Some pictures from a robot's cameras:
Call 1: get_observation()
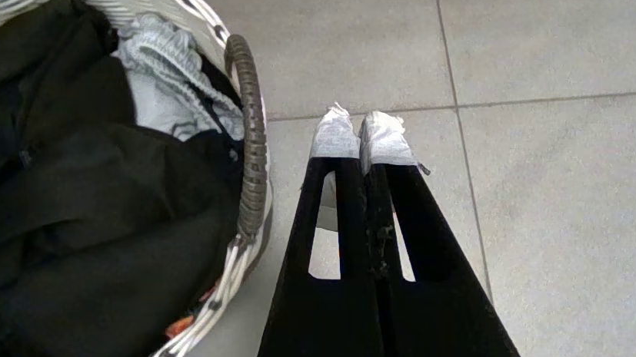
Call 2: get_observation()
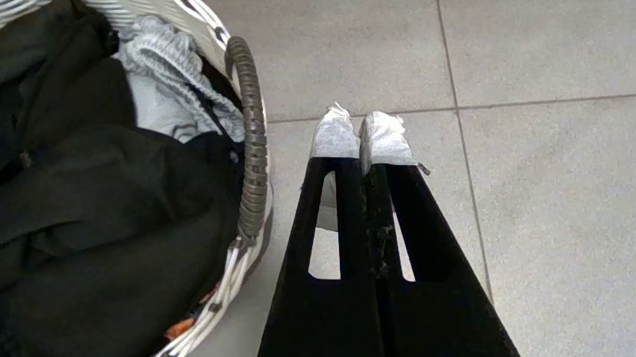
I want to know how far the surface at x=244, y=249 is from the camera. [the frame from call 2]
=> 345 mm
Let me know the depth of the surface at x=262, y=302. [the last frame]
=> 686 mm
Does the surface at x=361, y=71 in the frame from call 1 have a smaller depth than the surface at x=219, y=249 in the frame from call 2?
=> no
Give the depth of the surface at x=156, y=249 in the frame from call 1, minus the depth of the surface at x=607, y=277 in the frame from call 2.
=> -333 mm
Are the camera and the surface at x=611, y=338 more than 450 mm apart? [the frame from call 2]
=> yes
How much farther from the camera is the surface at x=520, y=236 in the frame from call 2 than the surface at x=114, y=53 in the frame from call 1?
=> 213 mm
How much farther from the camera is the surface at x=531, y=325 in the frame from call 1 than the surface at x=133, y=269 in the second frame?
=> 322 mm
